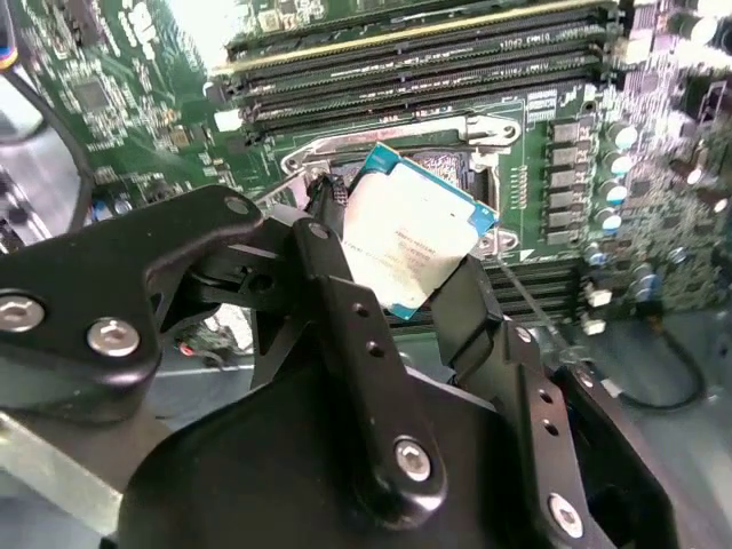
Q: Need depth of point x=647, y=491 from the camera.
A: 9.0 cm.
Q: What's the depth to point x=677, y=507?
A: 8.6 cm.
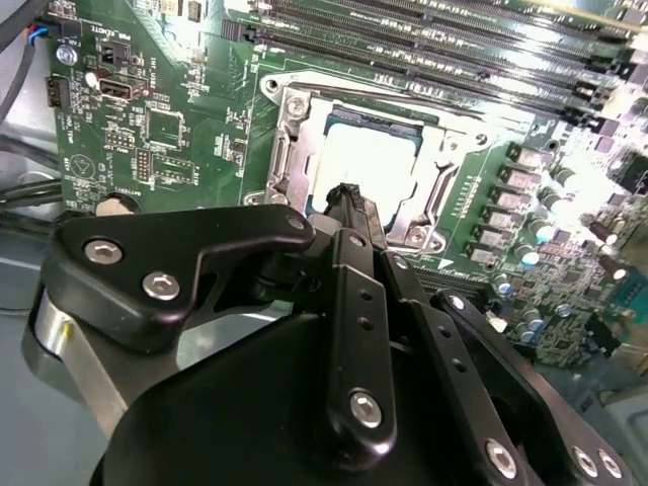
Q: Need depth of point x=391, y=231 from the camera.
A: 19.6 cm.
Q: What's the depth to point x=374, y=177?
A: 18.2 cm.
